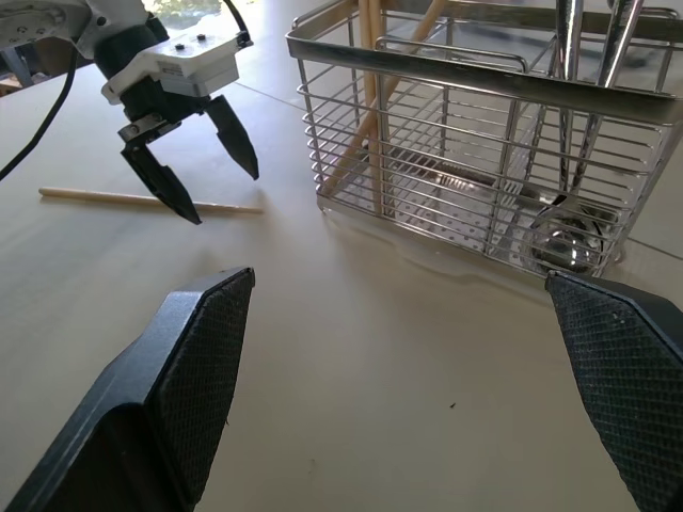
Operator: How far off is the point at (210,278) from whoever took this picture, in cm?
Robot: The depth is 9.0 centimetres.
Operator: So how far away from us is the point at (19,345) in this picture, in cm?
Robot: It's about 28.7 centimetres away.
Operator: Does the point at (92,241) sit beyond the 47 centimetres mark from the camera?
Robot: No
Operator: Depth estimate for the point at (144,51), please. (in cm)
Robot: 27.5 centimetres from the camera.
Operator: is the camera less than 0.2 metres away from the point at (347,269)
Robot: No
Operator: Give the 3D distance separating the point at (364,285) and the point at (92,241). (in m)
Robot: ~0.240 metres
